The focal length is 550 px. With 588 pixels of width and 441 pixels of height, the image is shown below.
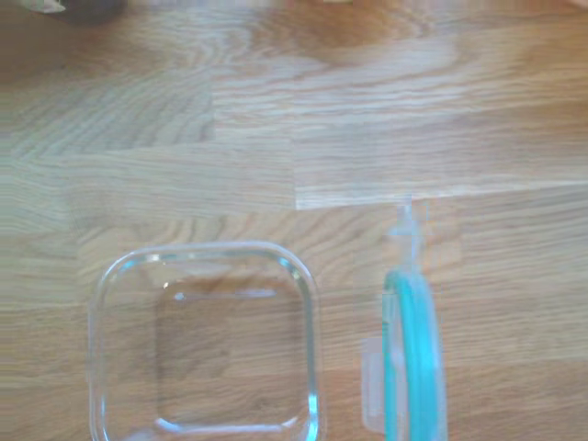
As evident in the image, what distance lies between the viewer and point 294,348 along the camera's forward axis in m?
0.348

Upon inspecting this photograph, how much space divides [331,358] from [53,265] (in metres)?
0.196

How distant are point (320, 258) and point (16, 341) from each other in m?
0.212

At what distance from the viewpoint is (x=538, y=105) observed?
1.126ft

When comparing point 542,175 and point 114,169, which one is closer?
point 542,175

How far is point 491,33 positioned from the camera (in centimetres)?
35.1

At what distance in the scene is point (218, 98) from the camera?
1.216ft

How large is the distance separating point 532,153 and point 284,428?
9.00 inches

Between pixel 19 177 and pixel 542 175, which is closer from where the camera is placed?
pixel 542 175

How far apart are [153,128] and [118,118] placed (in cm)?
2.6

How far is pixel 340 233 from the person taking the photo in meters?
0.351

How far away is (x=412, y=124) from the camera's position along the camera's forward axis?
352 mm

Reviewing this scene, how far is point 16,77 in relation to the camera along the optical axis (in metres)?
0.391

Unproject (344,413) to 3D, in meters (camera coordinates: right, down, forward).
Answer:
(0.026, 0.117, 0.340)

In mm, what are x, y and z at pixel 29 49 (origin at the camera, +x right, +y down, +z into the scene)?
(-192, -123, 392)

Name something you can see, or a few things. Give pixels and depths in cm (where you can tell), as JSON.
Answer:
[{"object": "container", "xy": [206, 344], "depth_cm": 35.5}, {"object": "lid", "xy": [413, 358]}]

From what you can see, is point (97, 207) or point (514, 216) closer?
point (514, 216)

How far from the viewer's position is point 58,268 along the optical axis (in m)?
0.373
